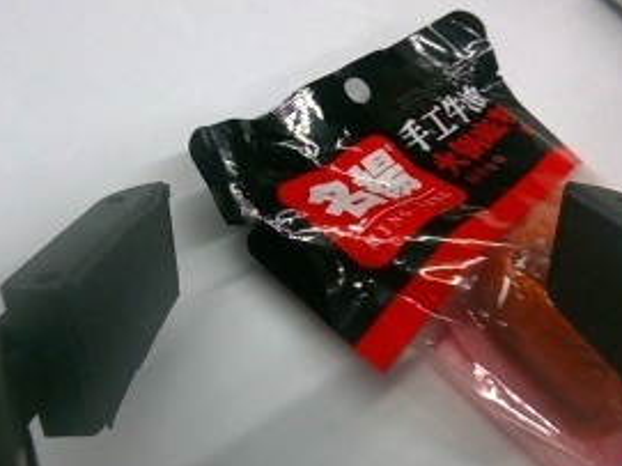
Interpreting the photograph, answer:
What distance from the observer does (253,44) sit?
0.16 meters

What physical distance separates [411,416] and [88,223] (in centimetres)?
7.7

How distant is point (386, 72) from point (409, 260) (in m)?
0.06

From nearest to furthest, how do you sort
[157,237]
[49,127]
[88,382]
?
[88,382], [157,237], [49,127]

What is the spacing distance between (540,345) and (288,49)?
117 millimetres

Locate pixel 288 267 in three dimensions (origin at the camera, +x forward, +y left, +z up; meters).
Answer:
(0.113, 0.005, -0.008)

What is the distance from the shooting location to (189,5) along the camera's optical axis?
6.45 inches

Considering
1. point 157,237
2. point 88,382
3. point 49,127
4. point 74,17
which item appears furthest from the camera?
point 74,17

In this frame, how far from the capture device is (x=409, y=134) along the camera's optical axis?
13.4 cm

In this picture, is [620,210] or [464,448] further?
[464,448]

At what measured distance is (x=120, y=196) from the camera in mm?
93

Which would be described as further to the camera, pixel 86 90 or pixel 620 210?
pixel 86 90

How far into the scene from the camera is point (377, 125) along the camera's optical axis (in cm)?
13.4

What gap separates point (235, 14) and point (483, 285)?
11.9 cm

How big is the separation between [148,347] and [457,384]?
0.07 m

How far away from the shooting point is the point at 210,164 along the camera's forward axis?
11.3 cm

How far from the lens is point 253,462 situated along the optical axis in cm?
9.9

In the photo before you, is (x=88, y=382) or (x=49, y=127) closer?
(x=88, y=382)

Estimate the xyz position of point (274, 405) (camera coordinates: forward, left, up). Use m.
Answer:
(0.105, 0.008, -0.036)

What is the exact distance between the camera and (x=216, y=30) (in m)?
0.16

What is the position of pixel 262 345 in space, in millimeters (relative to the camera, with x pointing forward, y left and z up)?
(111, 11, -25)

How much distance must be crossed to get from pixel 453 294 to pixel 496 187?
1.28 inches

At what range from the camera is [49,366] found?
69mm
